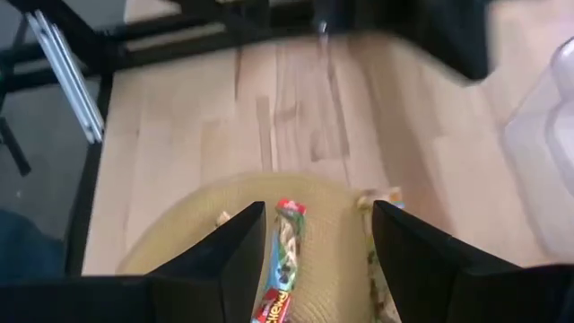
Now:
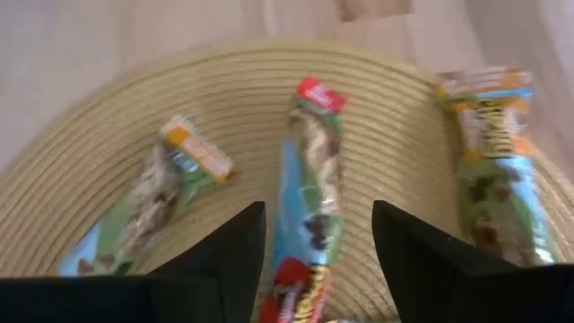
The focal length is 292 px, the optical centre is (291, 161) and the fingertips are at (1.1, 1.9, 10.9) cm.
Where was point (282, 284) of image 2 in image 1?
[266, 299]
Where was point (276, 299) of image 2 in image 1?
[262, 306]
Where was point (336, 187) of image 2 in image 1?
[295, 252]
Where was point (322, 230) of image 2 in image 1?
[285, 273]
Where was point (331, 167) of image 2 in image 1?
[293, 242]
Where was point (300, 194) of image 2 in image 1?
[277, 255]
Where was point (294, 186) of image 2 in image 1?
[275, 251]
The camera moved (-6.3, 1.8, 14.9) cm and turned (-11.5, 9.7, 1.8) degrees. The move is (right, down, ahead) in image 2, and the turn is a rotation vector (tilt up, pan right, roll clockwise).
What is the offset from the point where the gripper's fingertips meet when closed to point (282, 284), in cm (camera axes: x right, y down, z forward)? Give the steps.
In image 1: (266, 299)
Lens distortion: small
Without the rotation = (266, 299) rotated by (11.5, -9.7, -1.8) degrees = (222, 237)
Parallax in x = 222 − 282 = -60 px
Pixels from centre = 222 − 291 = -69 px
Depth = (focal length × move right − pixels from centre × move ahead) / parallax = (292 × (-6.3) − (-69) × 14.9) / (-60) = (-1839.6 − (-1028.1)) / (-60) = -811.5 / (-60) = 13.5 cm
Right of the camera = (x − centre x) × depth / focal length = (282 − 291) × 13.5 / 292 = -0.4 cm
Down from the camera = (y − centre y) × depth / focal length = (284 − 161) × 13.5 / 292 = 5.7 cm
Offset = (right, down, depth) − fingertips = (-0.4, 5.7, 13.5) − (1.1, 1.9, 10.9) = (-1.5, 3.8, 2.6) cm
Is that point where the fingertips would close? no
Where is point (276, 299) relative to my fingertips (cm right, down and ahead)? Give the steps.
In image 1: (262, 306)
Lens distortion: small
Without the rotation = (262, 306) rotated by (11.5, -9.7, -1.8) degrees = (218, 243)
Parallax in x = 218 − 276 = -58 px
Pixels from centre = 218 − 291 = -73 px
Depth = (focal length × move right − pixels from centre × move ahead) / parallax = (292 × (-6.3) − (-73) × 14.9) / (-58) = (-1839.6 − (-1087.7)) / (-58) = -751.9 / (-58) = 13.0 cm
Right of the camera = (x − centre x) × depth / focal length = (276 − 291) × 13.0 / 292 = -0.7 cm
Down from the camera = (y − centre y) × depth / focal length = (299 − 161) × 13.0 / 292 = 6.1 cm
Offset = (right, down, depth) − fingertips = (-0.7, 6.1, 13.0) − (1.1, 1.9, 10.9) = (-1.8, 4.2, 2.1) cm
Is that point where the fingertips would close? no
